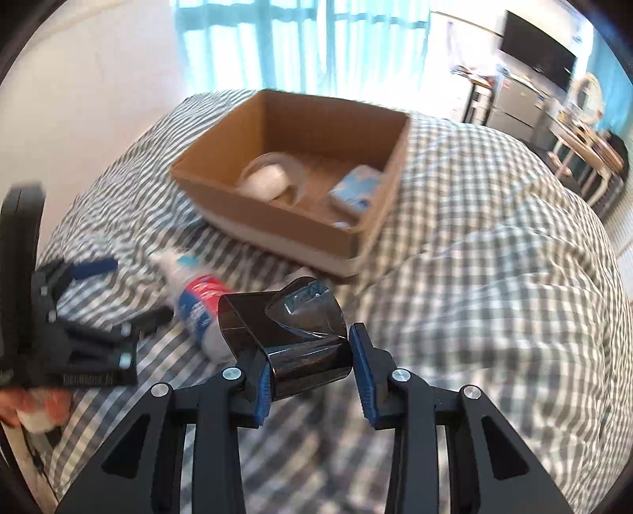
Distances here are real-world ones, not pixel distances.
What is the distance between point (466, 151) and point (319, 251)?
28.6 cm

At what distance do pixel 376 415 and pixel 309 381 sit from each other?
0.04 meters

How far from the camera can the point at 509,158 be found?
0.25 metres

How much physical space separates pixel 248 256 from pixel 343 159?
197 millimetres

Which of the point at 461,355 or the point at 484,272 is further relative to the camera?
the point at 484,272

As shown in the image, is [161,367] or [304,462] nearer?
[304,462]

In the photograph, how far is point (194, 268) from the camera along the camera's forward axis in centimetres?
22.6

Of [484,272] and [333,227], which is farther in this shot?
[484,272]

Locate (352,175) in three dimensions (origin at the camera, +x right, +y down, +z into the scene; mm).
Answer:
(46, -116, 299)

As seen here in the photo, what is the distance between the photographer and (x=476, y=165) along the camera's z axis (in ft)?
0.90

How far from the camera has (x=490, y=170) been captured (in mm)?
258

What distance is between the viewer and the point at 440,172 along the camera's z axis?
0.29 meters

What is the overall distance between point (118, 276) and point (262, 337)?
9.79 inches

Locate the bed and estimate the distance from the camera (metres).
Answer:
[495, 257], 0.200 metres

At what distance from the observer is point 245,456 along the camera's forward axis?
4.56 inches

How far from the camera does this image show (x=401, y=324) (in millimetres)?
198

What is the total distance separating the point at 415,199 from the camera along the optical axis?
28.9 centimetres

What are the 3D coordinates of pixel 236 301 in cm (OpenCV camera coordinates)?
(-4.0, 1.8, 11.7)
